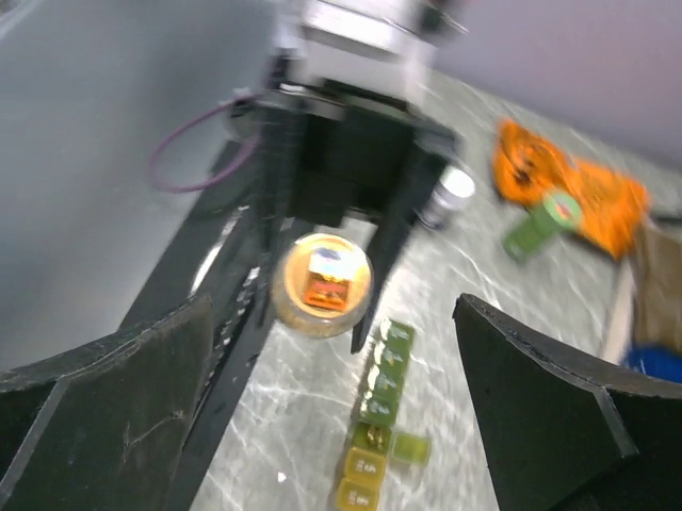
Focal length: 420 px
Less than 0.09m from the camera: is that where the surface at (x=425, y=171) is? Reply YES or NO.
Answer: NO
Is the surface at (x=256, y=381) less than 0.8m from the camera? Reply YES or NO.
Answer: YES
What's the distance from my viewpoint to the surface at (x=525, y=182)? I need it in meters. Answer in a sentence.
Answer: The surface at (x=525, y=182) is at a depth of 0.63m.
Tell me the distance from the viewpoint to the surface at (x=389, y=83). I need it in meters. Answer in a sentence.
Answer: Relative to the camera, the surface at (x=389, y=83) sits at a depth of 0.20m.
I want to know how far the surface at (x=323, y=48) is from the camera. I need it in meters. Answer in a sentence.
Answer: Measured from the camera, the surface at (x=323, y=48) is 0.19m away.
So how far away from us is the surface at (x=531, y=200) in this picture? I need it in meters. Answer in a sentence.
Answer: The camera sees the surface at (x=531, y=200) at a depth of 0.63m.
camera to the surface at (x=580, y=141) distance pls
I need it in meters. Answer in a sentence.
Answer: From where the picture was taken, the surface at (x=580, y=141) is about 0.74m away.
